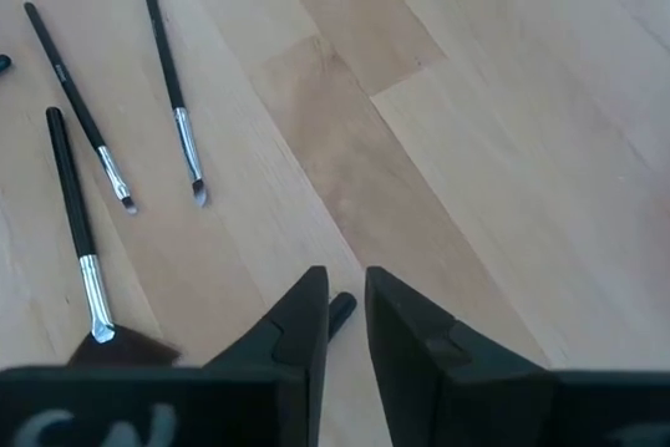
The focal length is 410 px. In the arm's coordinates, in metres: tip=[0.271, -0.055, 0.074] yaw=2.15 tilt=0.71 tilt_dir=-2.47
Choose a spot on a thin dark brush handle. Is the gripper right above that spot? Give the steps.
Thin dark brush handle: pixel (64, 155)
Where the gripper would land: (349, 321)
Offset right in the image: about -0.140 m
Offset up in the image: about 0.082 m
Image right, in the arm's axes = (cos(yaw), sin(yaw)) = (cos(2.15), sin(2.15)) = (-0.547, 0.837)
Image up, in the arm's axes = (-sin(yaw), cos(yaw)) = (-0.837, -0.547)
Move = offset right * image right + offset up * image up = -0.140 * (-0.547, 0.837) + 0.082 * (-0.837, -0.547) = (0.008, -0.162) m
New position = tip + move = (0.271, -0.055) + (0.008, -0.162) = (0.279, -0.217) m
Distance to move = sqrt(0.008^2 + (-0.162)^2) = 0.162 m
Lined up (within 0.02 m)? 0.162 >= 0.02, so no
